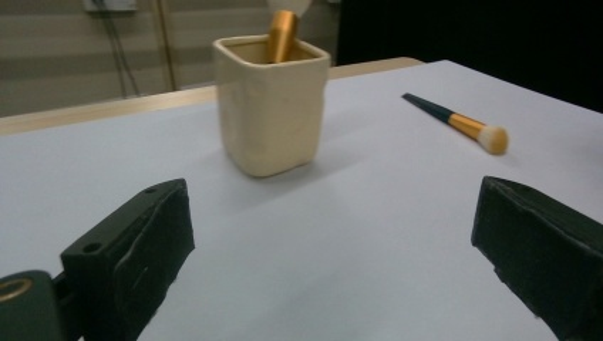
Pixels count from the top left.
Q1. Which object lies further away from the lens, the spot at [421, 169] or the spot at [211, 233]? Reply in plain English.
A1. In this photo, of the spot at [421, 169] and the spot at [211, 233], the more distant one is the spot at [421, 169].

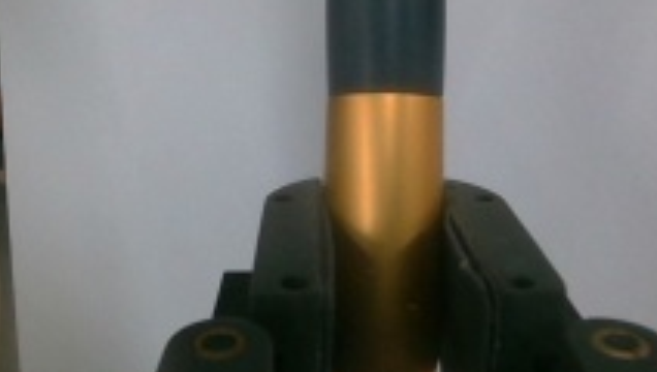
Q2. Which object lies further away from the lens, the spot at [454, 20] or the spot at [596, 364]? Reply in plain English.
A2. In this photo, of the spot at [454, 20] and the spot at [596, 364], the more distant one is the spot at [454, 20].

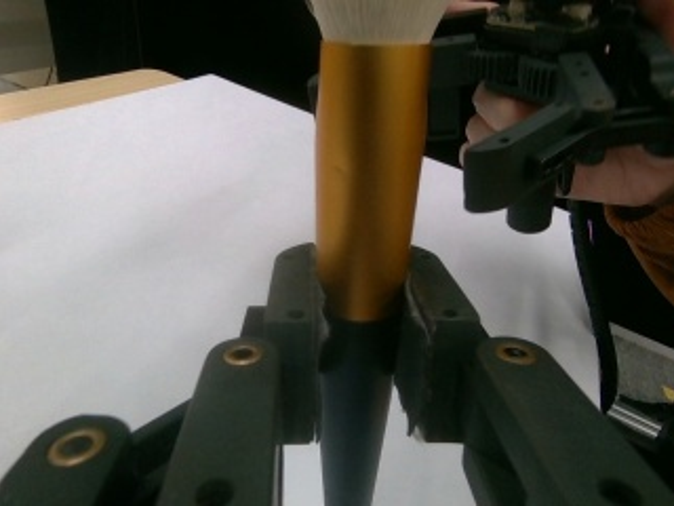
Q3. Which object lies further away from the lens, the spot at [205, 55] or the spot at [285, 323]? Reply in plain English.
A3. In this photo, of the spot at [205, 55] and the spot at [285, 323], the more distant one is the spot at [205, 55].

